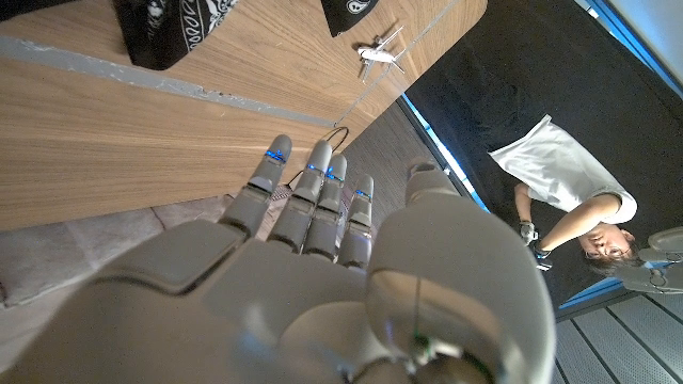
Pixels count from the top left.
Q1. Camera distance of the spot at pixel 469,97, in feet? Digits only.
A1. 4.0

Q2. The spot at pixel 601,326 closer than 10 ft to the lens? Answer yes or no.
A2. Yes

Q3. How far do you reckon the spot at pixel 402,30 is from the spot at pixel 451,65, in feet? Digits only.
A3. 3.1

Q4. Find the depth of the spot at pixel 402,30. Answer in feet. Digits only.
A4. 1.5

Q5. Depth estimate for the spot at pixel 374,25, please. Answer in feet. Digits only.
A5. 1.3

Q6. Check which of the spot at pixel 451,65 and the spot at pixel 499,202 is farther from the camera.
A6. spot at pixel 499,202

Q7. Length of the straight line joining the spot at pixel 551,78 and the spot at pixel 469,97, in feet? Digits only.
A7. 2.5

